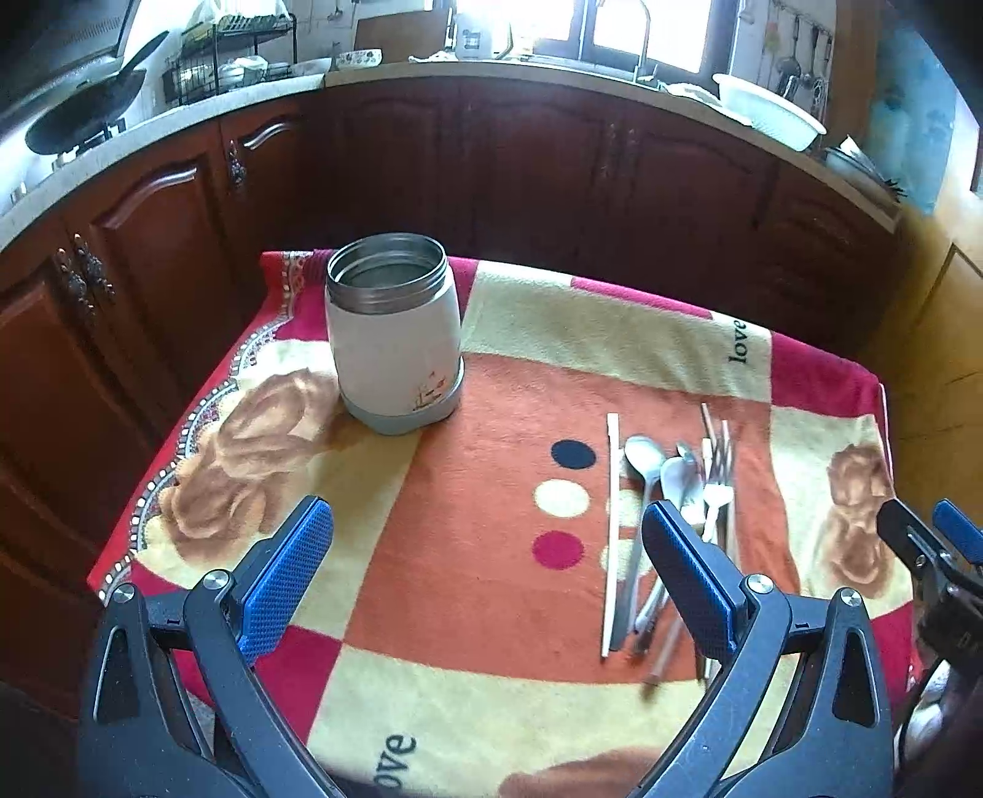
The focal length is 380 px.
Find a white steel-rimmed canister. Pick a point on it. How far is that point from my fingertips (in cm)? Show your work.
Where the fingertips would meet: at (485, 501), depth: about 13.1 cm
White steel-rimmed canister: at (391, 294), depth: about 21.3 cm
Ahead = object depth - fingertip depth = 21.3 - 13.1 = 8.2 cm
Right of the fingertips: about -5.6 cm
Down from the fingertips: about -9.8 cm
Distance = sqrt(ahead^2 + right^2 + down^2) = sqrt(8.2^2 + (-5.6)^2 + (-9.8)^2) = 14.0 cm
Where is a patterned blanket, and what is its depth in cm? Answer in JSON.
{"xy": [435, 660], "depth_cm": 18.8}
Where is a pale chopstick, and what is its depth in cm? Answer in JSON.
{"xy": [612, 417], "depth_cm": 31.5}
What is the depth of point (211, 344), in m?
0.70
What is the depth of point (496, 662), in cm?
19.0
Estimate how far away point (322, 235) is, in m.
1.04
